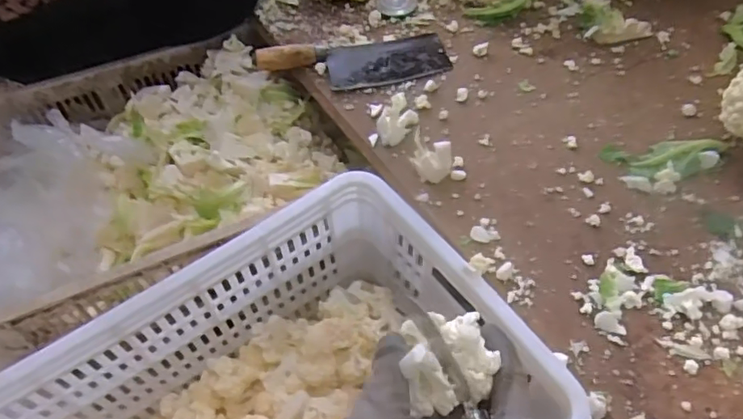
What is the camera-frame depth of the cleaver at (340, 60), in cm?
81.2
